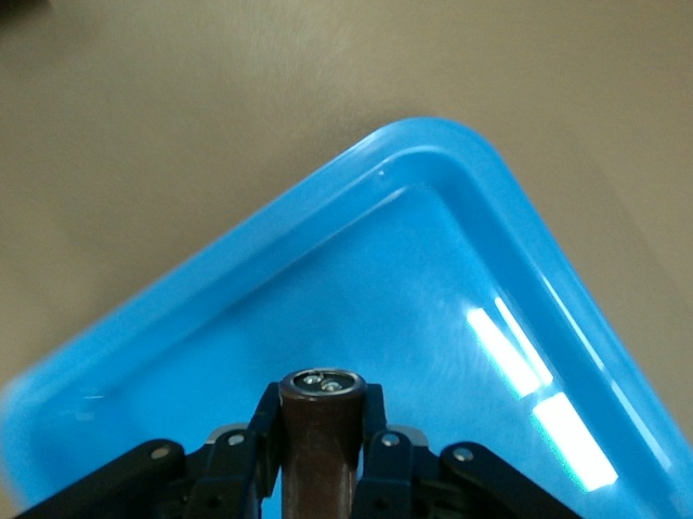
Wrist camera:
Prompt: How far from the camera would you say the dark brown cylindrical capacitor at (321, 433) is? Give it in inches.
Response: About 5.2 in.

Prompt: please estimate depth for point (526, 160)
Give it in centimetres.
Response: Looks like 19.2 cm.

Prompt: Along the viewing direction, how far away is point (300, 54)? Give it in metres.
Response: Around 0.199 m.

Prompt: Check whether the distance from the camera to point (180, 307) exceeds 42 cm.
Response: Nope

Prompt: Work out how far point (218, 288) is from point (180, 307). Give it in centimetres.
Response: Approximately 1.8 cm.

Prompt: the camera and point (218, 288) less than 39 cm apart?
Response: Yep

